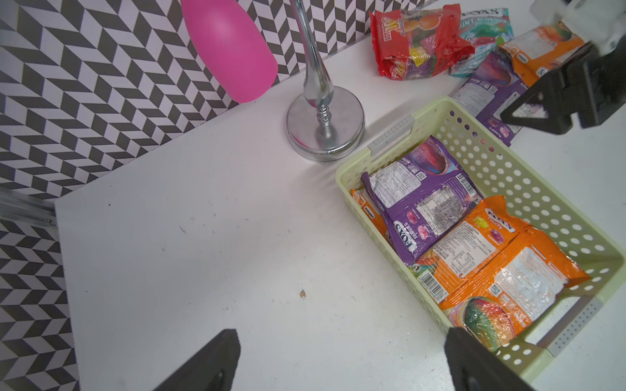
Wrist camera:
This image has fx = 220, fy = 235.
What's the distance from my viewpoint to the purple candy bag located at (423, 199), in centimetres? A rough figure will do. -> 31 cm
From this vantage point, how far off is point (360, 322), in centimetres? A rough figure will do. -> 31 cm
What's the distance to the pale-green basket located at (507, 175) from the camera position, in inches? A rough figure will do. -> 12 in
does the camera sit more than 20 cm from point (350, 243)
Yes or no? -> Yes
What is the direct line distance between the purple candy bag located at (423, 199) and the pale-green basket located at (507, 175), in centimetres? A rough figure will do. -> 12 cm
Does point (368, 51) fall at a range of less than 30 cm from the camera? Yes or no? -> No
